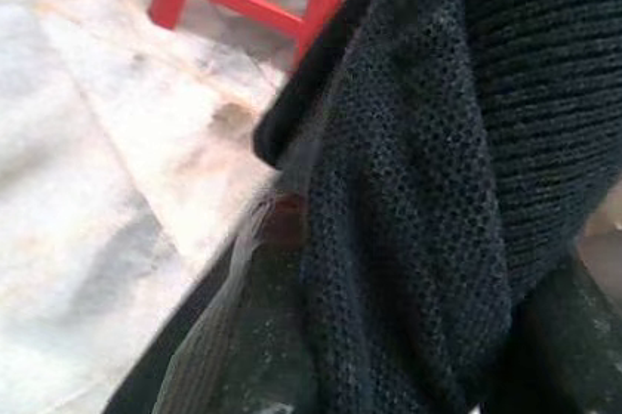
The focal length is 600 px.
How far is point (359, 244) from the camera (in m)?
0.060
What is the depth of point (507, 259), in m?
0.062
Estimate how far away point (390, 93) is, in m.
0.060
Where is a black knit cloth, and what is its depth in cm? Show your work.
Location: (505, 67)
Endpoints: (326, 102), (569, 243)
Apparent size = sqrt((569 - 326)^2 + (243 - 102)^2) = 281 px
Actual size ≈ 3.0 cm
Distance = focal length * actual size / apparent size = 600 * 3.0 / 281 = 6.4 cm
